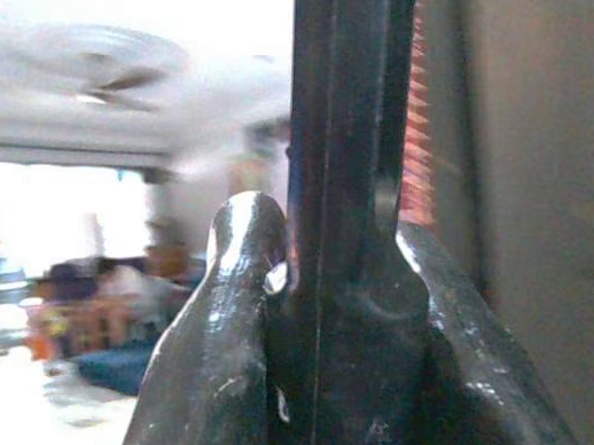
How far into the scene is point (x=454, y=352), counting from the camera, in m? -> 0.058 m
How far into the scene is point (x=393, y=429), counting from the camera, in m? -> 0.061 m
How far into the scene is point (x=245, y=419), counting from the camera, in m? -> 0.052 m
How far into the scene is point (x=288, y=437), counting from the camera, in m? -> 0.063 m
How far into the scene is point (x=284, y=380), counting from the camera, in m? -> 0.062 m
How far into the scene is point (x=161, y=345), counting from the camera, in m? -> 0.061 m
